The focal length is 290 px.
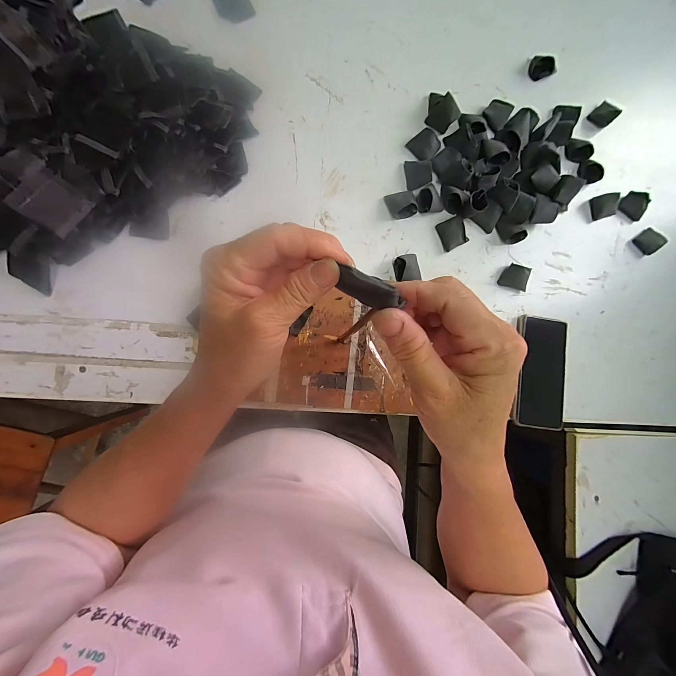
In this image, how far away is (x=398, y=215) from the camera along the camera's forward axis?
416 millimetres

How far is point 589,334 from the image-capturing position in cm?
45.1

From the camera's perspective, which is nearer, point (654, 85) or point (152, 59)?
point (152, 59)

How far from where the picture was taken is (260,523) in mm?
233

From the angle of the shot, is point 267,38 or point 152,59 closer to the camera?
point 152,59

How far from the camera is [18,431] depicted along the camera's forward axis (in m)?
0.599

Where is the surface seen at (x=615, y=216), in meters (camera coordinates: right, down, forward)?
(0.458, -0.201, 0.477)

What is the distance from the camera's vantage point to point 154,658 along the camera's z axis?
12.7cm

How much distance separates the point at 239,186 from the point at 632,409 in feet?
2.259

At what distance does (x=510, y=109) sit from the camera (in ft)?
1.450

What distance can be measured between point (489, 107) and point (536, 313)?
32.4cm

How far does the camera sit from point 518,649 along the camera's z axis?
0.193 m

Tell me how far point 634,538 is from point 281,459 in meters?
0.539

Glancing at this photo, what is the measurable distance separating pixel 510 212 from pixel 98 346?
0.585 metres

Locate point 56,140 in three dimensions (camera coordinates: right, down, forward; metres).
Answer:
(-0.303, -0.213, 0.311)

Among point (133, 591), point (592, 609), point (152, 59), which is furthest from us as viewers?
point (592, 609)

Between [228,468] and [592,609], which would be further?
[592,609]

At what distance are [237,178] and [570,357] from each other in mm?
541

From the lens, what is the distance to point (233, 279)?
15.2 centimetres

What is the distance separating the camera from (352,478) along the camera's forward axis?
0.353m

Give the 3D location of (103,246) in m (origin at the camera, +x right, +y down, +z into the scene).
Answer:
(-0.292, -0.114, 0.361)

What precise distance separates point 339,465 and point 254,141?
44.5cm

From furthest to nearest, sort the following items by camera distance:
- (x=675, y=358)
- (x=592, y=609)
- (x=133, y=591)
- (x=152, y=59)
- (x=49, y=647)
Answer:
(x=675, y=358), (x=592, y=609), (x=152, y=59), (x=133, y=591), (x=49, y=647)
